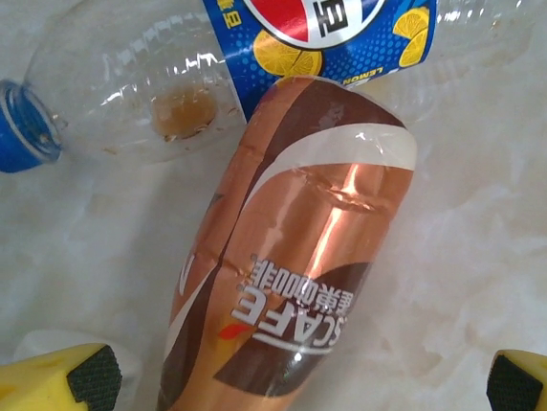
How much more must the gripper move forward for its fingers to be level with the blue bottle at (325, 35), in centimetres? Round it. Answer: around 7 centimetres
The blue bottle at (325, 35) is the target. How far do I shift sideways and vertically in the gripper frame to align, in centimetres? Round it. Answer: right 1 centimetre, up 8 centimetres
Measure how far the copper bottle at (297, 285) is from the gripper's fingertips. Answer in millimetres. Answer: around 22 millimetres
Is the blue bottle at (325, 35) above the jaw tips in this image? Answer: yes
